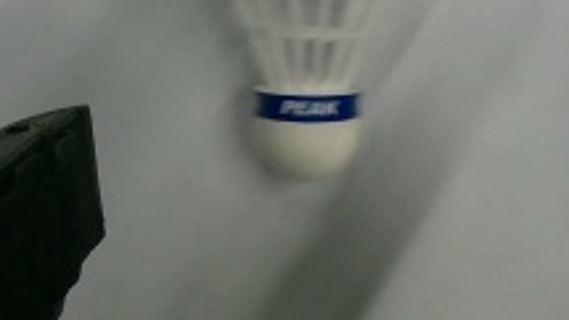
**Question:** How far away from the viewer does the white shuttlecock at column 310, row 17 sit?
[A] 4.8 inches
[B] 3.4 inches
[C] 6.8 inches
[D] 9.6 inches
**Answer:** [A]

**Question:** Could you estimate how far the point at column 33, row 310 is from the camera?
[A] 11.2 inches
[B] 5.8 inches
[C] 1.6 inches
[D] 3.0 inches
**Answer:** [D]

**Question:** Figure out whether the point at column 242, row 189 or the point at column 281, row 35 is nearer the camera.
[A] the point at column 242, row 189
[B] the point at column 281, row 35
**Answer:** [B]

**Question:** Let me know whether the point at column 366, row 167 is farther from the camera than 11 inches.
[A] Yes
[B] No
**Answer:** [B]

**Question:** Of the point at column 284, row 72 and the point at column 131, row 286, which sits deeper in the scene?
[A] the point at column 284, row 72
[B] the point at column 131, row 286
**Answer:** [B]

